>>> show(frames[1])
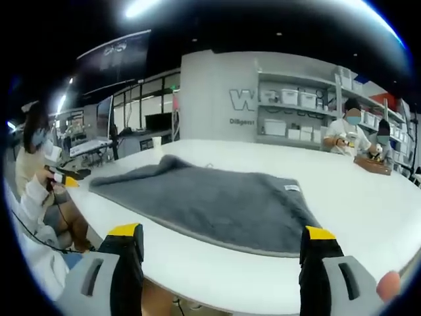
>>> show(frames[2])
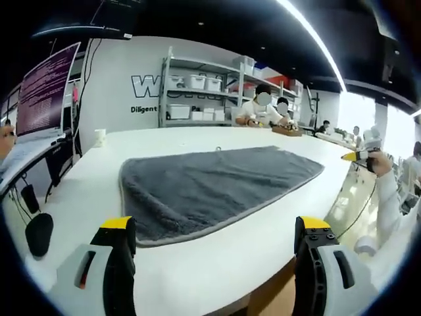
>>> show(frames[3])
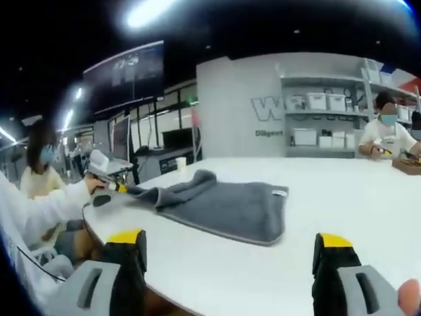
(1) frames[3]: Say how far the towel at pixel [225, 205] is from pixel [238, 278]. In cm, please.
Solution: 27.4
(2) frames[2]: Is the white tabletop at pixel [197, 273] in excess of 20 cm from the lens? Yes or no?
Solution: No.
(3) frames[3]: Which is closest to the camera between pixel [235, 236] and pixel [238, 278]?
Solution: pixel [238, 278]
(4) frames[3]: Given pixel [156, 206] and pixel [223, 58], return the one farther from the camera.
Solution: pixel [223, 58]
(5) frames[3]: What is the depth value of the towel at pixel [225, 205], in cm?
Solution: 46.1
